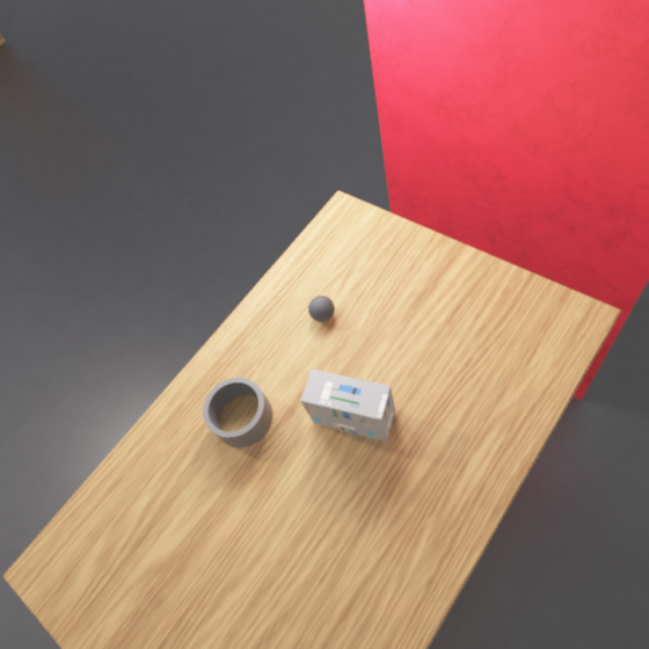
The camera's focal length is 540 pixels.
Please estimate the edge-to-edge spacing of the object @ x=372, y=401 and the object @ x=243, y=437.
about 6.4 cm
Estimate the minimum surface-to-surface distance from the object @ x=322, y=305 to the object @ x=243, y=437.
about 14.1 cm
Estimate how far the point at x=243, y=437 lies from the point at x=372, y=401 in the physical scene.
about 19.8 cm
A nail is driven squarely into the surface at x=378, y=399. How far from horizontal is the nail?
about 90 deg
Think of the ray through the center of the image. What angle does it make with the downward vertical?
about 32 deg
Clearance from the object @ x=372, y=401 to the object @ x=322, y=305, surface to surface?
about 11.7 cm
